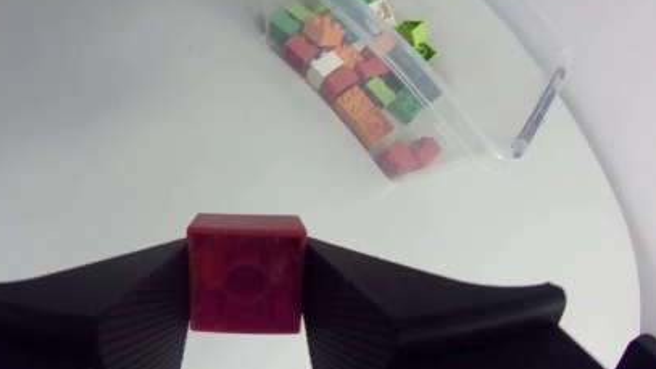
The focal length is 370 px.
Comparing the point at (373, 13) with the container at (537, 103), the nearer to the camera is the point at (373, 13).
From the lens, the red brick at (245, 273) is about 9 cm away.
Measured from the camera, the point at (200, 197) is 34 cm away.
